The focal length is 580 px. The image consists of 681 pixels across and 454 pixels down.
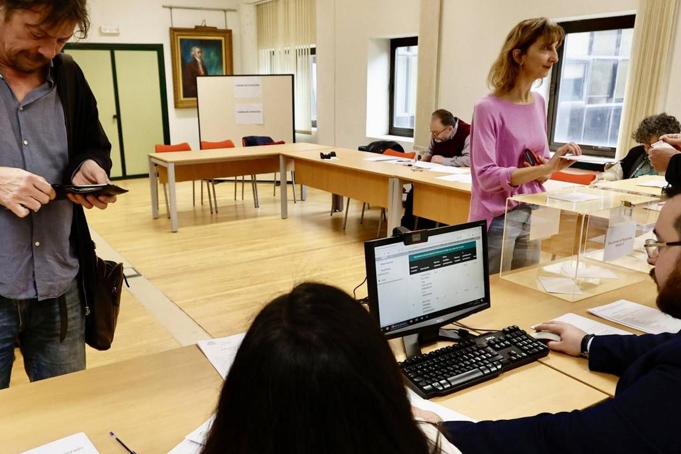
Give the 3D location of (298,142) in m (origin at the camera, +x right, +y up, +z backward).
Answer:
(-0.71, 1.38, -9.48)

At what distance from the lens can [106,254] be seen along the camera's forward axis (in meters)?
5.09

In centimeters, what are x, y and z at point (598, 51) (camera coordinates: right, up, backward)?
(233, 158, -546)

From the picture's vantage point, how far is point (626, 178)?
4.44 meters

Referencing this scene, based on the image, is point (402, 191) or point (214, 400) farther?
point (402, 191)

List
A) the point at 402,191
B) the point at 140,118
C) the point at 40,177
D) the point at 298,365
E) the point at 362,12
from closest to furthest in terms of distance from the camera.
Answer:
the point at 298,365 → the point at 40,177 → the point at 402,191 → the point at 362,12 → the point at 140,118

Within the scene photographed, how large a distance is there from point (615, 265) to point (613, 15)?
330 cm

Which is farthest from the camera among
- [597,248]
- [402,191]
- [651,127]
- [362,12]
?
[362,12]

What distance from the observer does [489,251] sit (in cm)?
261

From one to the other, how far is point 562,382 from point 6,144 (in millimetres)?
1581

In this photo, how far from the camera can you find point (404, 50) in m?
7.61

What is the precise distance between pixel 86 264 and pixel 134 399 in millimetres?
442

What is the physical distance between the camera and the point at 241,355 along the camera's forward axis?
0.72 m

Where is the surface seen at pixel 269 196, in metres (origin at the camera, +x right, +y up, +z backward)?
(-1.00, 0.42, -7.94)

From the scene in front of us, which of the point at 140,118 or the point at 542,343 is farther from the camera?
the point at 140,118

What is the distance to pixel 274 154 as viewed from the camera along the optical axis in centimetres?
654

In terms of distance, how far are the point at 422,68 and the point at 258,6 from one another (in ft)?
13.2

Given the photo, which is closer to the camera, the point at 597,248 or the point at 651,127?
the point at 597,248

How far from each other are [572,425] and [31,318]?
1342mm

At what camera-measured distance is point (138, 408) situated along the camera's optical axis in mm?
1365

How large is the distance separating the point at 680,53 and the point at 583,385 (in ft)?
12.8

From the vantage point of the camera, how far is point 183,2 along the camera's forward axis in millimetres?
9239

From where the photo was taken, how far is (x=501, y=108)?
262 centimetres
